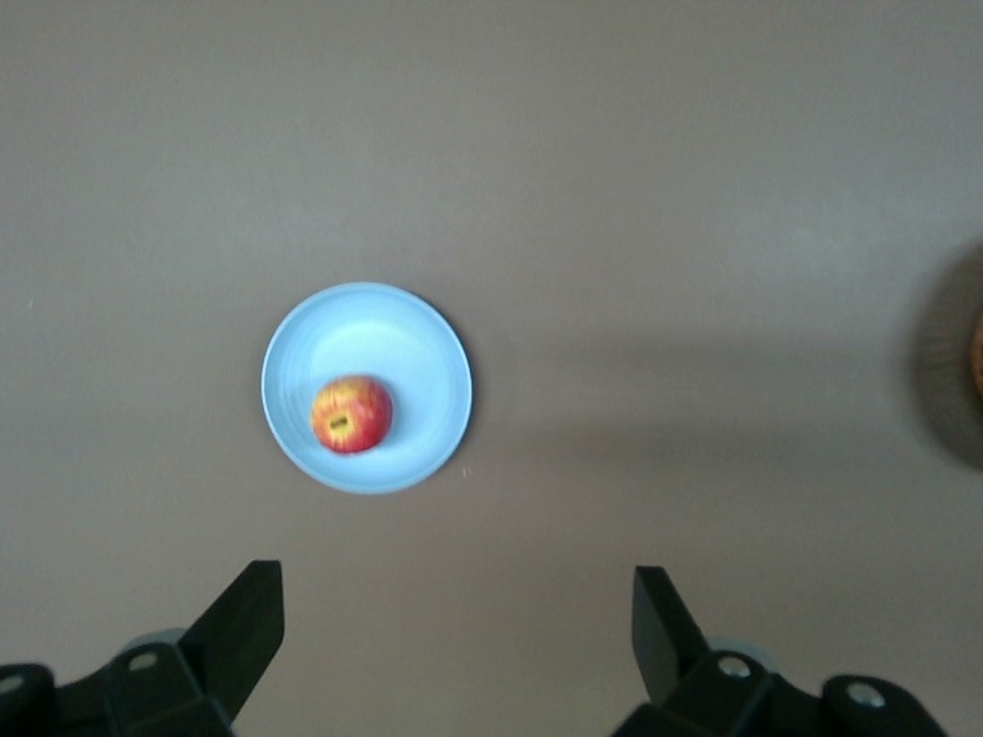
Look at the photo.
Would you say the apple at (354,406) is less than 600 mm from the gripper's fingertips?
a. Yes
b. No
a.

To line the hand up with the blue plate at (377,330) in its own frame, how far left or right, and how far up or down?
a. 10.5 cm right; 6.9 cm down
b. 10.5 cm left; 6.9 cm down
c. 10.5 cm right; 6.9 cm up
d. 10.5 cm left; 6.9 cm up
d.

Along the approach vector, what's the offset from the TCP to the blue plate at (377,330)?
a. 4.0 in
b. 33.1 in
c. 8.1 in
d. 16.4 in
d.

